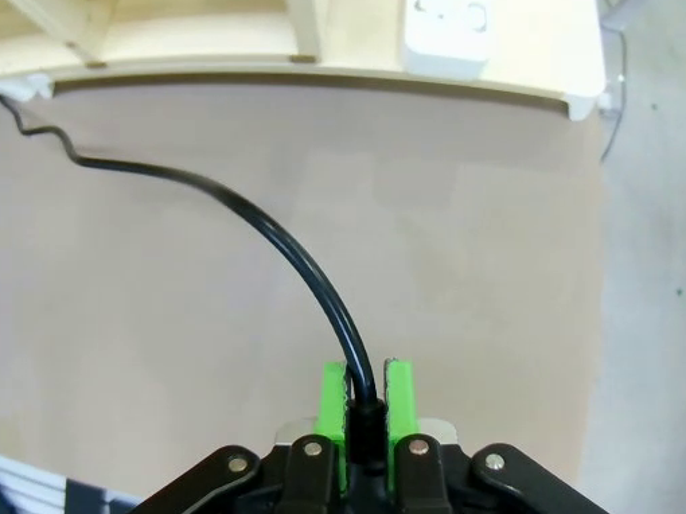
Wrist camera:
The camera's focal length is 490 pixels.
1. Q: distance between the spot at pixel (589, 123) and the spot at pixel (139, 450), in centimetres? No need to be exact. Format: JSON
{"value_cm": 54}
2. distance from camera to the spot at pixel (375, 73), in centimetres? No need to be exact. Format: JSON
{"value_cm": 38}
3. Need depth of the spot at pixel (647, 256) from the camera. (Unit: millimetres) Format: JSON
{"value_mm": 1291}
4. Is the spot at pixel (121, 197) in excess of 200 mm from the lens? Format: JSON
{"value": true}
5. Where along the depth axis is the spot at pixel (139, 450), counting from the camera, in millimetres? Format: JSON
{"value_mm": 411}
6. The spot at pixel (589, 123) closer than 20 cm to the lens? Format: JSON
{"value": false}
